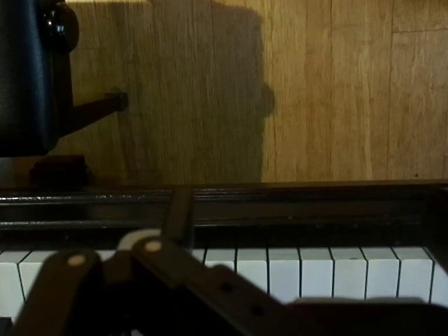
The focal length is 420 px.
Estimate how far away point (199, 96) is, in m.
1.032
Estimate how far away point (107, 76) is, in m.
1.039
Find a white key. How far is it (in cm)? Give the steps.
Location: (350, 263)
Opposite edges: (334, 273), (366, 273)
Apparent span = 366 - 334 = 32 px
Actual span: about 2.3 cm
Distance = focal length * actual span / apparent span = 420 * 2.3 / 32 = 30.2 cm
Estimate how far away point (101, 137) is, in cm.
107.3
